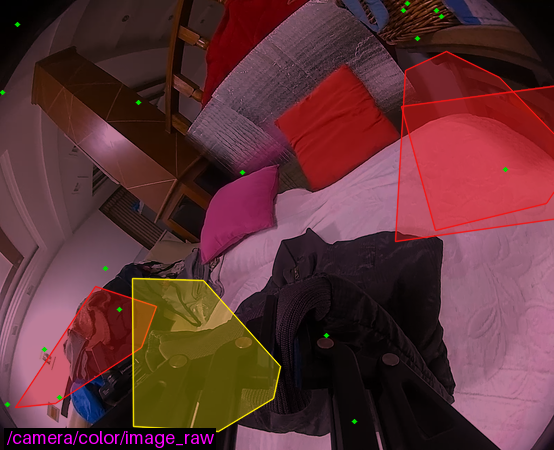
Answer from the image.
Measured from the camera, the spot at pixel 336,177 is 68.1 cm away.
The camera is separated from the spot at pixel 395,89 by 55.4 cm.
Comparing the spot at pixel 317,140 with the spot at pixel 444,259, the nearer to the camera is the spot at pixel 444,259.
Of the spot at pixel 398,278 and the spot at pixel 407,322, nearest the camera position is the spot at pixel 407,322.
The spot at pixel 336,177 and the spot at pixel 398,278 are 50.2 cm apart.
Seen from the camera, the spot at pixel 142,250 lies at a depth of 361.6 cm.
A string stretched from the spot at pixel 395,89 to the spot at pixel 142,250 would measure 448.6 cm.
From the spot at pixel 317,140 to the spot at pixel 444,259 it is 61.1 cm.
